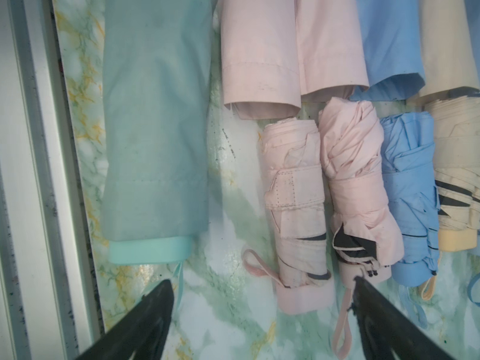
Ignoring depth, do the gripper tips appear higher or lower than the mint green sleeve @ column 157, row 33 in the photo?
lower
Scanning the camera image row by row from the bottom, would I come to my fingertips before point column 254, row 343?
no
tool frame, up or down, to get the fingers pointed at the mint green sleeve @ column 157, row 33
up
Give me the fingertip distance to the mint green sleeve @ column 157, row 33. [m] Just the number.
0.154
